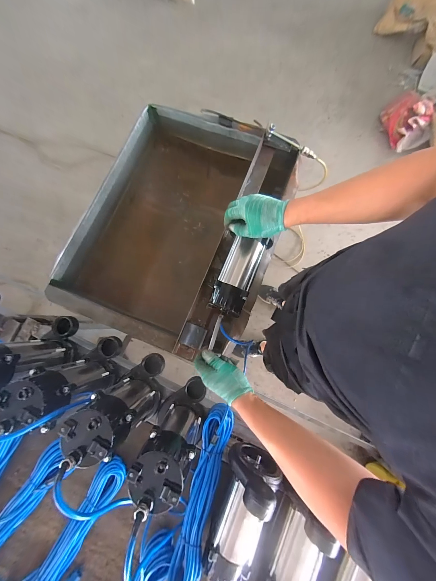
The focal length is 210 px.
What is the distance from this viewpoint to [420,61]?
5.135 ft

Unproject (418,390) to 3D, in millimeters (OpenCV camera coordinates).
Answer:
(155, 77, 164)

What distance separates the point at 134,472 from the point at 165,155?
0.948 m

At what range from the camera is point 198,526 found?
1.516 feet

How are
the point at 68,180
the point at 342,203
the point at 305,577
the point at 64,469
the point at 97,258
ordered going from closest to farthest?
the point at 64,469, the point at 342,203, the point at 305,577, the point at 97,258, the point at 68,180

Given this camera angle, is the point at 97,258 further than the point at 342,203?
Yes

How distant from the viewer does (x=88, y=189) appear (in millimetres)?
1536

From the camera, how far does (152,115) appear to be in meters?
0.755

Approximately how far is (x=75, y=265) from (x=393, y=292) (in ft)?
2.656

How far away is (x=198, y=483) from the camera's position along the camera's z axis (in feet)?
1.604

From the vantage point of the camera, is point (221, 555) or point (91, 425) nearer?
point (91, 425)

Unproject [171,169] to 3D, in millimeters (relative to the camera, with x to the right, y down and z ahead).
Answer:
(-184, -478, 843)

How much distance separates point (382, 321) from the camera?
21.7 cm

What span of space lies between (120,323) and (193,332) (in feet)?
0.667

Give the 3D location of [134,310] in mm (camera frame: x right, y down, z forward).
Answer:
(-300, 71, 768)

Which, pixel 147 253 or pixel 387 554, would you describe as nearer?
pixel 387 554

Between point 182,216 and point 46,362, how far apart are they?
0.638 m

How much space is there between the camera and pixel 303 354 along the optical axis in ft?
1.214

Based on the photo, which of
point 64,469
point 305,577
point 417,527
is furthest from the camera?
point 305,577

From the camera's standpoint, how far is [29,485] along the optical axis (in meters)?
0.492

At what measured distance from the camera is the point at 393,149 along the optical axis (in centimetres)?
147.3

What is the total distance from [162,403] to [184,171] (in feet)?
2.700

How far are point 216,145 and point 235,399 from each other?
0.840 m
